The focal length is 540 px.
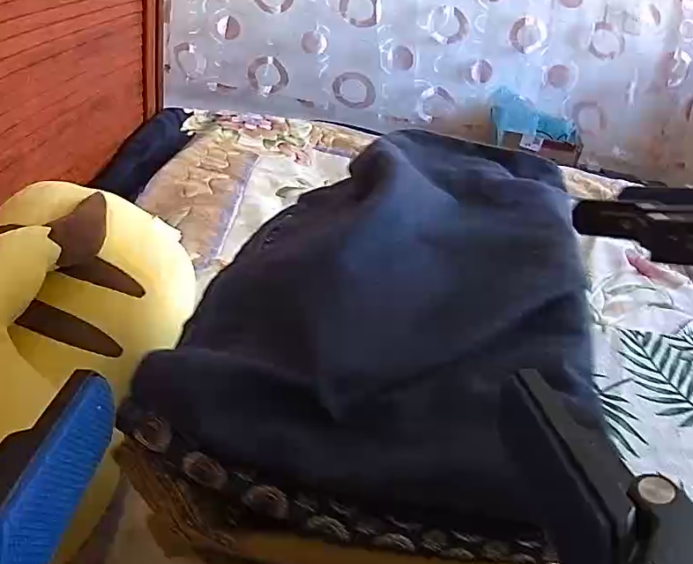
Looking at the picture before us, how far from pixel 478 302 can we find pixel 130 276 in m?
0.294

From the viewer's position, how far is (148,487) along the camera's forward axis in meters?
0.174

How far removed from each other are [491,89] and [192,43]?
110.9 centimetres

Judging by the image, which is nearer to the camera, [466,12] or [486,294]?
[486,294]

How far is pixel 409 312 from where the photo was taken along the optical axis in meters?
0.210

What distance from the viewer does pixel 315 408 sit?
17.2 centimetres

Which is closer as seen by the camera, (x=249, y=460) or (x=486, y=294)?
(x=249, y=460)

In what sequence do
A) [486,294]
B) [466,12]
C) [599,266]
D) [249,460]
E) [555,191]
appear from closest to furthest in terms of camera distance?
[249,460] → [486,294] → [555,191] → [599,266] → [466,12]

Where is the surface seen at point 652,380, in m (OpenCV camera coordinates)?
(0.216, 0.073, 0.338)

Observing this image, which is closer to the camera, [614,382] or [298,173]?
[614,382]

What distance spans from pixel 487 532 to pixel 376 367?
0.224ft

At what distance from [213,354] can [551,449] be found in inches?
4.51

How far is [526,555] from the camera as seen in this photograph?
15.5 centimetres

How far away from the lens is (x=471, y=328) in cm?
21.2

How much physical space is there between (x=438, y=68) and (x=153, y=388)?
186.4cm

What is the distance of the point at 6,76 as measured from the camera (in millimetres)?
553

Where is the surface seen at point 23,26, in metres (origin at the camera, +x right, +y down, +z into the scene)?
(-0.414, -0.325, 0.557)

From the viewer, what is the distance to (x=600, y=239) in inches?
40.31

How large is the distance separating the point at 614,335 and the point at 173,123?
3.105ft

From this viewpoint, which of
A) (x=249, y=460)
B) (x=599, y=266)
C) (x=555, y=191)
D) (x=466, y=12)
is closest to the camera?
(x=249, y=460)

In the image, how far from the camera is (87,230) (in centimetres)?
38.8

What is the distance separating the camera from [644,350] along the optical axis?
0.365 m

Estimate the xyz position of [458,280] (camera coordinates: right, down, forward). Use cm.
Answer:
(4.8, 0.0, 23.2)
